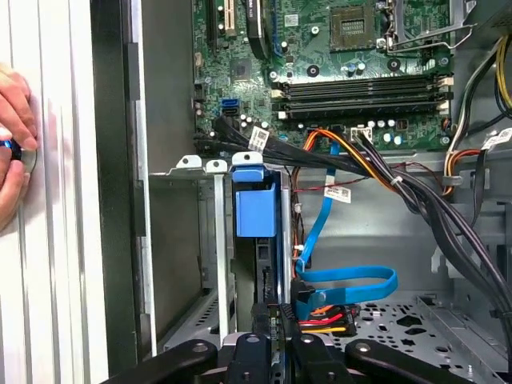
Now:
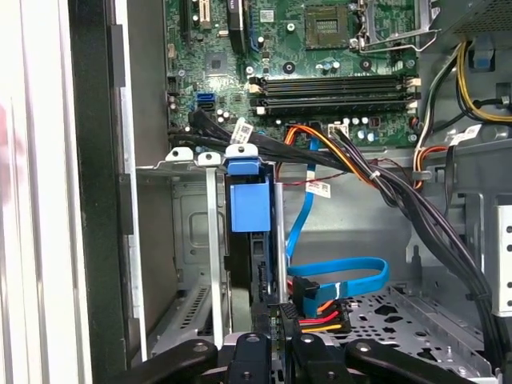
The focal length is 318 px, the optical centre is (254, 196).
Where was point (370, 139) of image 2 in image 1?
[397, 142]
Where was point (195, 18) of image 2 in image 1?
[221, 26]
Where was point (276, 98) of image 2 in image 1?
[299, 102]
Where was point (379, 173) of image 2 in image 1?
[401, 178]
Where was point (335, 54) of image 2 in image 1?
[361, 55]
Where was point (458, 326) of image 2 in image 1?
[487, 344]
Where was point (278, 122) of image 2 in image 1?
[301, 126]
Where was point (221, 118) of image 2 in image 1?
[244, 123]
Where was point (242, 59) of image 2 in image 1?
[266, 64]
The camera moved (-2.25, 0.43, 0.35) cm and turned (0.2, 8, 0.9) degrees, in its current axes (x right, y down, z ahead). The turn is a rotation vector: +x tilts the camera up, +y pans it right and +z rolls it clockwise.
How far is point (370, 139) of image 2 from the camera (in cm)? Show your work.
Same point in image 1: (397, 142)
Lens distortion: small
Corrected for the turn = (397, 142) rotated by (-0.2, -8, -0.9) degrees = (346, 144)
Disparity in x = 346 − 370 = -24 px
Pixels from centre = 346 − 254 = 92 px
Depth = (focal length × move right − pixels from centre × move ahead) / disparity = (318 × (-2.25) − 92 × 0.35) / (-24) = (-715.5 − 32.2) / (-24) = -747.7 / (-24) = 31.2 cm
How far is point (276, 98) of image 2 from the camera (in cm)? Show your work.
Same point in image 1: (299, 102)
Lens distortion: small
Corrected for the turn = (299, 102) rotated by (-0.2, -8, -0.9) degrees = (253, 104)
Disparity in x = 253 − 276 = -23 px
Pixels from centre = 253 − 254 = -1 px
Depth = (focal length × move right − pixels from centre × move ahead) / disparity = (318 × (-2.25) − (-1) × 0.35) / (-23) = (-715.5 − (-0.35)) / (-23) = -715.15 / (-23) = 31.1 cm
